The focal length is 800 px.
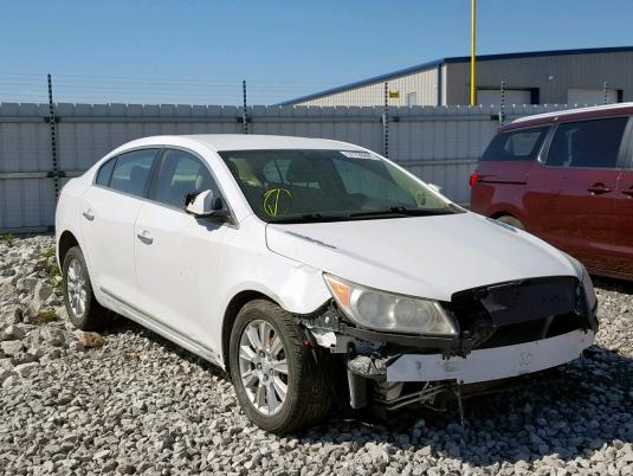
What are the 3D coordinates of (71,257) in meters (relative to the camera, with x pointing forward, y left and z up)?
(6.45, 1.95, -0.16)

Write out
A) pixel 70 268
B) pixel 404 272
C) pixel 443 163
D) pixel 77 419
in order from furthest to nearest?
1. pixel 443 163
2. pixel 70 268
3. pixel 77 419
4. pixel 404 272

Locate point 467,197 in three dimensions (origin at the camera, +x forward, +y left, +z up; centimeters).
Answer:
(1622, -306, 83)

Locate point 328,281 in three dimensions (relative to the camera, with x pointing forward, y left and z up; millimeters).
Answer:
(3845, -57, -207)

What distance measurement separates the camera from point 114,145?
1280 centimetres

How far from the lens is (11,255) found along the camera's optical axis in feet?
30.4

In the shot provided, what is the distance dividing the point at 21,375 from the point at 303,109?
31.9 ft

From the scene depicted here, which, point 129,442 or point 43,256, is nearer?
point 129,442

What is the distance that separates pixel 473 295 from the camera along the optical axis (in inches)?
150

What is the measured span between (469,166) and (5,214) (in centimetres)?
888

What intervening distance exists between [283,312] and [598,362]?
2477 mm

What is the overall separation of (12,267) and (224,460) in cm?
549

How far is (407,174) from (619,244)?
7.62 feet

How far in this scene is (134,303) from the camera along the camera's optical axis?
5.42m

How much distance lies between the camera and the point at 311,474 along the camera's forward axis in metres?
3.76

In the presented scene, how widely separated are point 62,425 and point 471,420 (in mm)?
2265

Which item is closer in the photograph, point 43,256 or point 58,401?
point 58,401

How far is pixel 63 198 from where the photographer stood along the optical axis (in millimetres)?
6676

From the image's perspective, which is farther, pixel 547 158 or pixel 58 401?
pixel 547 158

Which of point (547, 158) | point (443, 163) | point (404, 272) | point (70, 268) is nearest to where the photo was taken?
point (404, 272)

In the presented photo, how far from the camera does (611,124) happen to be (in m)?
7.13

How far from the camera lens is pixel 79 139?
1255 cm

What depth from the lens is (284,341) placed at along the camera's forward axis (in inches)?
155
